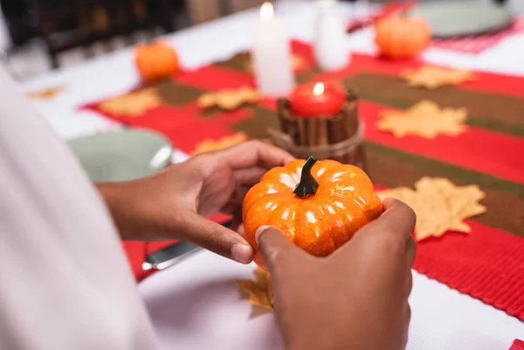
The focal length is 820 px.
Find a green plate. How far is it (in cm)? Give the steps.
Pixel: (122, 154)
Endpoints: (76, 156), (172, 151)
Size in the image = sqrt((172 - 76)**2 + (156 - 151)**2) = 96 px
Actual size ~ 9.2 cm
Distance = focal length * actual size / size in the image = 820 * 9.2 / 96 = 78.6 cm
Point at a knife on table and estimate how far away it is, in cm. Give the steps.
Pixel: (172, 254)
Endpoints: (142, 269), (232, 223)
Size in the image = sqrt((232 - 142)**2 + (269 - 223)**2) = 101 px
Actual size ~ 7.9 cm
Distance = focal length * actual size / size in the image = 820 * 7.9 / 101 = 64.1 cm
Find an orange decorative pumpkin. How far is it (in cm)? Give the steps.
Pixel: (312, 204)
Endpoints: (244, 211), (378, 199)
Size in the image = sqrt((378 - 244)**2 + (211 - 199)**2) = 135 px
Actual size ~ 9.0 cm
Distance = focal length * actual size / size in the image = 820 * 9.0 / 135 = 54.7 cm
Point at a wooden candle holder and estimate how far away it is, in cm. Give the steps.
Pixel: (322, 133)
Endpoints: (270, 129), (362, 137)
Size in the image = sqrt((362 - 270)**2 + (137 - 129)**2) = 92 px
Actual size ~ 7.8 cm
Distance = focal length * actual size / size in the image = 820 * 7.8 / 92 = 69.5 cm
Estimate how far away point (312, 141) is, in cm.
68.8
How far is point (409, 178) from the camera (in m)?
0.713
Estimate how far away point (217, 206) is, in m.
0.658
